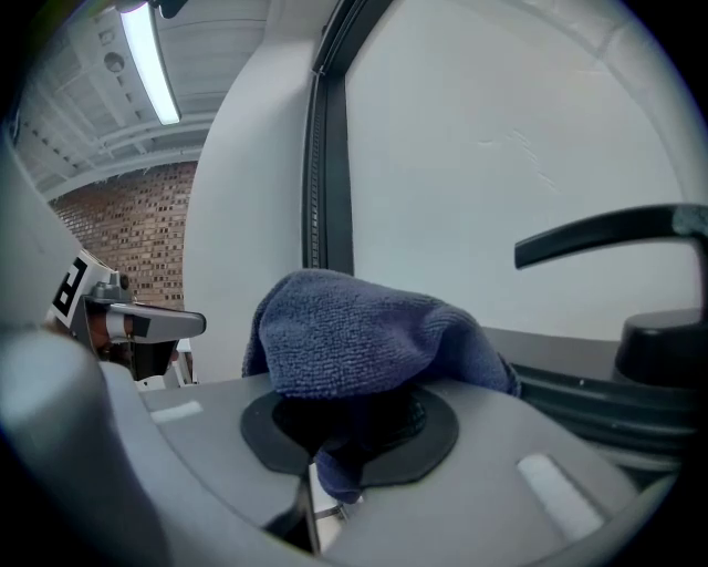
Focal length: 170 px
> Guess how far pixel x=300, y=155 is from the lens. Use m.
The camera sees pixel x=300, y=155 at a depth of 0.387 meters.
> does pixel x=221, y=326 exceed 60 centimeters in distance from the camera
no
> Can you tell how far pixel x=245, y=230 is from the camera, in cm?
The depth of pixel x=245, y=230 is 34.4 centimeters.
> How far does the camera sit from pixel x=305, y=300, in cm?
From the viewpoint of this photo, pixel x=305, y=300 is 6.9 centimeters away.
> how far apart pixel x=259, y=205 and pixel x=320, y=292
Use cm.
Pixel x=259, y=205 and pixel x=320, y=292 are 40.5 centimeters apart.
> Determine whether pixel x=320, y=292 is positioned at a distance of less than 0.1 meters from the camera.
yes
